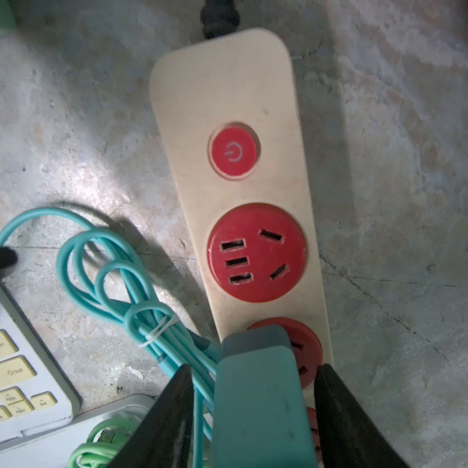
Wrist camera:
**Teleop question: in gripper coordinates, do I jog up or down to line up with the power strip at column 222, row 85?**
Up

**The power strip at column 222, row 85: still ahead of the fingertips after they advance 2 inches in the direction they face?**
No

